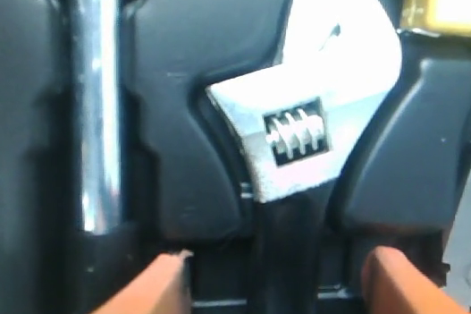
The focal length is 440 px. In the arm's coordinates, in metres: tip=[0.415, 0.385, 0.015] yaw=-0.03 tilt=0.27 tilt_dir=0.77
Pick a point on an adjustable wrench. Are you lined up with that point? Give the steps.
Adjustable wrench: at (297, 115)
Going straight down, the gripper lands at: (282, 281)
Error right in the picture ~ 0.003 m
Error up in the picture ~ 0.045 m
Picture right, in the arm's axes = (cos(yaw), sin(yaw)) = (cos(-0.03), sin(-0.03)) = (1.000, -0.030)
Picture up, in the arm's axes = (-sin(yaw), cos(yaw)) = (0.030, 1.000)
Move = error right * picture right + error up * picture up = 0.003 * (1.000, -0.030) + 0.045 * (0.030, 1.000) = (0.004, 0.045) m
Goal = tip + move = (0.415, 0.385) + (0.004, 0.045) = (0.419, 0.430) m
Distance to move = sqrt(0.004**2 + 0.045**2) = 0.045 m
Lined up (within 0.02 m)? 0.045 >= 0.02, so no
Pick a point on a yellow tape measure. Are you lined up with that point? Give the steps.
Yellow tape measure: at (466, 2)
Going straight down, the gripper lands at: (282, 281)
Error right in the picture ~ 0.046 m
Error up in the picture ~ 0.074 m
Picture right, in the arm's axes = (cos(yaw), sin(yaw)) = (cos(-0.03), sin(-0.03)) = (1.000, -0.030)
Picture up, in the arm's axes = (-sin(yaw), cos(yaw)) = (0.030, 1.000)
Move = error right * picture right + error up * picture up = 0.046 * (1.000, -0.030) + 0.074 * (0.030, 1.000) = (0.048, 0.073) m
Goal = tip + move = (0.415, 0.385) + (0.048, 0.073) = (0.463, 0.458) m
Distance to move = sqrt(0.048**2 + 0.073**2) = 0.087 m
Lined up (within 0.02 m)? 0.087 >= 0.02, so no
